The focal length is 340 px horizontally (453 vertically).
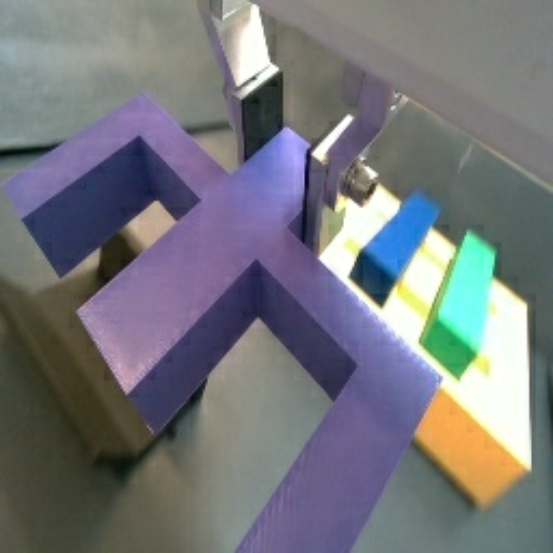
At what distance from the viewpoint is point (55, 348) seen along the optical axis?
204 millimetres

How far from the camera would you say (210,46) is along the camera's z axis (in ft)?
1.772

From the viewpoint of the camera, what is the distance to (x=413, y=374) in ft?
0.316

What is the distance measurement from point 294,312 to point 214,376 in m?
0.165

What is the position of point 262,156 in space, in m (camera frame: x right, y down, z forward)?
(-0.003, -0.036, 0.136)

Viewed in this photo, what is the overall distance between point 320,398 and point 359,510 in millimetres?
209

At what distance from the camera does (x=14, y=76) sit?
324 millimetres

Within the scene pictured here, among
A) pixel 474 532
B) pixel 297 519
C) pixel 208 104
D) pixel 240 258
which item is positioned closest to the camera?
pixel 297 519

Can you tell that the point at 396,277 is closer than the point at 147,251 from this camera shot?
No

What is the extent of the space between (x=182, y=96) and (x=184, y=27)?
0.280ft

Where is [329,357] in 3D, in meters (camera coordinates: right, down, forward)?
(0.019, 0.020, 0.108)

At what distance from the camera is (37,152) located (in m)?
0.341

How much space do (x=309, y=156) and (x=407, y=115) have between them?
47.7 cm

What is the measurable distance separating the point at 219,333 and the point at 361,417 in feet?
0.171

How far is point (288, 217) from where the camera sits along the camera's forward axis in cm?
12.2

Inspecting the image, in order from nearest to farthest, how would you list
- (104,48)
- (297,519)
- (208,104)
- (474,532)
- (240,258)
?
(297,519), (240,258), (474,532), (104,48), (208,104)

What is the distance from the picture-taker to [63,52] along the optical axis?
1.176 ft

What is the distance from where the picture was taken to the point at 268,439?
245mm

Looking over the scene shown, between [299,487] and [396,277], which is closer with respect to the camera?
[299,487]

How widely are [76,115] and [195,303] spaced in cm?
34.7

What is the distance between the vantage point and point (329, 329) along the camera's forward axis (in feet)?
0.337

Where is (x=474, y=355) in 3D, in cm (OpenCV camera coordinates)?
(16.0, 4.7, 26.3)

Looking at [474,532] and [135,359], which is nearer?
[135,359]
